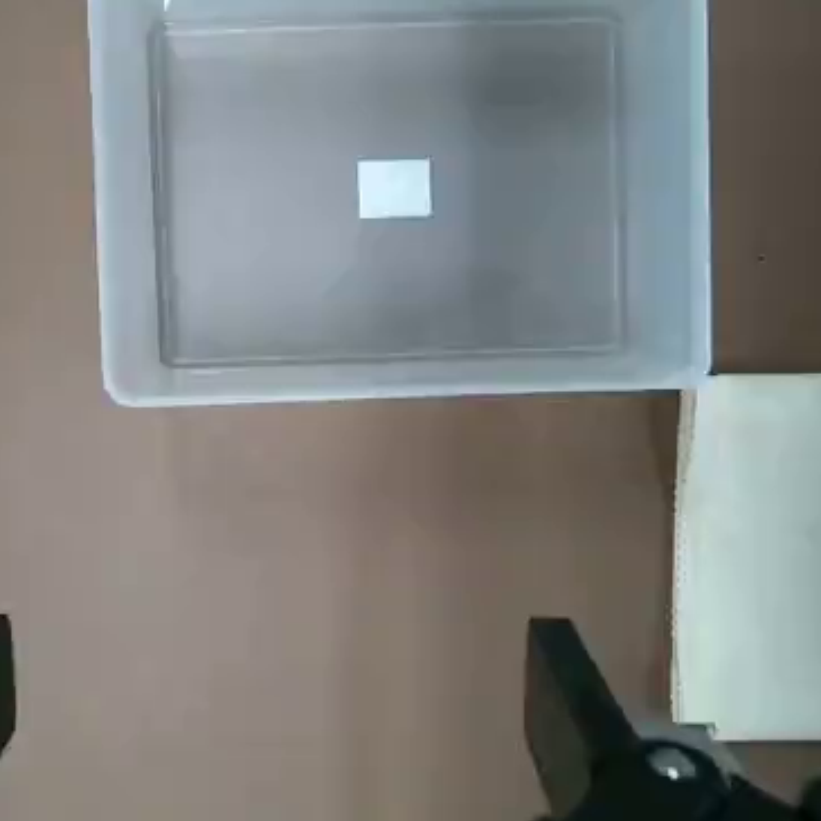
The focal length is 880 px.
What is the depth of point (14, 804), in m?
0.578
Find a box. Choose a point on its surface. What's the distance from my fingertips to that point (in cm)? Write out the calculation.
Where the fingertips would meet: pixel (274, 631), depth ≈ 15.6 cm
Box: pixel (394, 167), depth ≈ 55.9 cm
Ahead = object depth − fingertip depth = 55.9 − 15.6 = 40.3 cm
Right of the fingertips ≈ 5.5 cm
Down from the fingertips ≈ -16.6 cm
Straight-line distance = √(ahead² + right² + down²) = √(40.3² + 5.5² + (-16.6)²) = 43.9 cm
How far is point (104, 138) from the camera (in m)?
0.456
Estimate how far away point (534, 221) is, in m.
0.561
